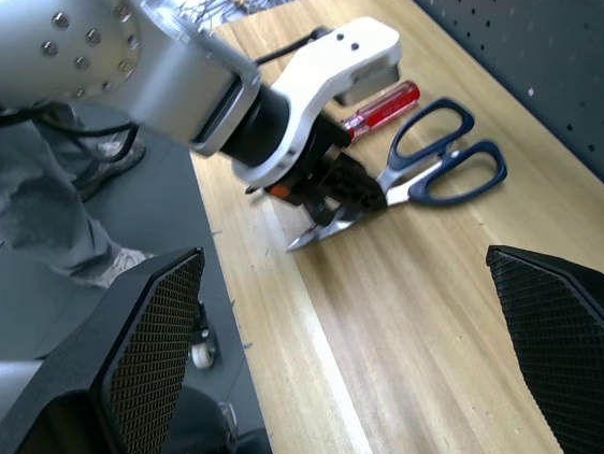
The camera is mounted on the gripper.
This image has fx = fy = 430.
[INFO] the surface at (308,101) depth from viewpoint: 233 millimetres
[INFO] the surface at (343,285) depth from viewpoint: 302 millimetres
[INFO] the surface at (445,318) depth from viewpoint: 281 millimetres
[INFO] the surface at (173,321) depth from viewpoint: 82 millimetres
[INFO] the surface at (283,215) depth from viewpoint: 339 millimetres
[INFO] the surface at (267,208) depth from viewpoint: 346 millimetres
